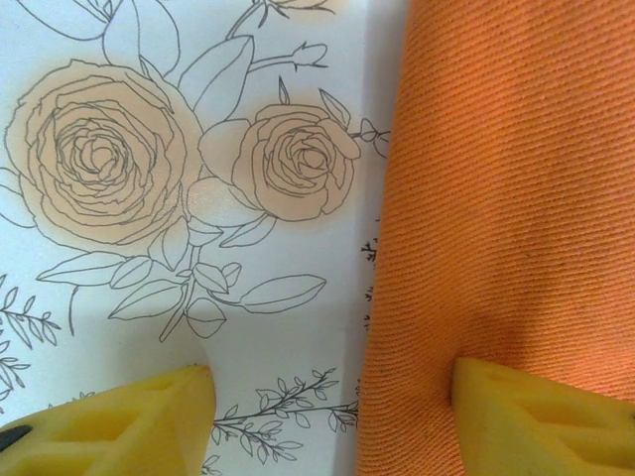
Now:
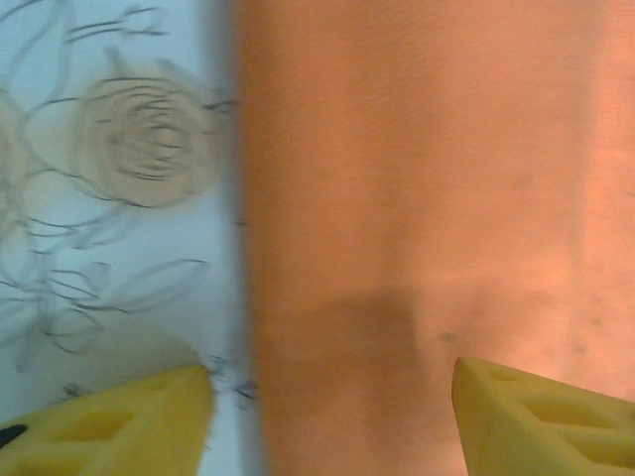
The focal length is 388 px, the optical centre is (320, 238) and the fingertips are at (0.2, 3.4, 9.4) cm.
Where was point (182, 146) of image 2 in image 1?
[323, 168]
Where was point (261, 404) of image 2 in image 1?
[358, 425]
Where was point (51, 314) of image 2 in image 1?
[190, 299]
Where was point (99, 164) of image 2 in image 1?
[252, 176]
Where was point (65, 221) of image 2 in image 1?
[216, 222]
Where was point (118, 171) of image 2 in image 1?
[266, 184]
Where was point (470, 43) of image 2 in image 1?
out of view
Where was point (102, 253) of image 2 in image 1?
[239, 255]
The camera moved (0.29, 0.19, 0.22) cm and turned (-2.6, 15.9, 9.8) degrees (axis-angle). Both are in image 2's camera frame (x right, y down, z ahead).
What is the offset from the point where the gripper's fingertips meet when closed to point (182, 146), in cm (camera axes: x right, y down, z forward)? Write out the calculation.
Match in image 1: (323, 168)
Lens distortion: small
Without the rotation = (323, 168) rotated by (2.6, -15.9, -9.8) degrees = (198, 156)
Parallax in x = 198 − 182 = 16 px
Pixels from centre = 198 − 320 = -122 px
Depth = (focal length × move right − pixels from centre × move ahead) / parallax = (388 × 0.29 − (-122) × 0.22) / 16 = (112.52 − (-26.84)) / 16 = 139.36 / 16 = 8.7 cm
Right of the camera = (x − centre x) × depth / focal length = (182 − 320) × 8.7 / 388 = -3.1 cm
Down from the camera = (y − centre y) × depth / focal length = (146 − 238) × 8.7 / 388 = -2.1 cm
Offset = (right, down, depth) − fingertips = (-3.1, -2.1, 8.7) − (0.2, 3.4, 9.4) = (-3.3, -5.5, -0.7) cm
If I closed now, would that point be between the fingertips? no
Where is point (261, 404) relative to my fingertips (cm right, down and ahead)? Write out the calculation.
Match in image 1: (358, 425)
Lens distortion: small, but the point shifts too little to triangulate reliably
Depth ≈ 10.1 cm
Right of the camera = (x − centre x) × depth / focal length = (261 − 320) × 10.1 / 388 = -1.5 cm
Down from the camera = (y − centre y) × depth / focal length = (404 − 238) × 10.1 / 388 = 4.3 cm
Offset = (right, down, depth) − fingertips = (-1.5, 4.3, 10.1) − (0.2, 3.4, 9.4) = (-1.7, 0.9, 0.7) cm
If I closed now, would that point be between the fingertips? maybe
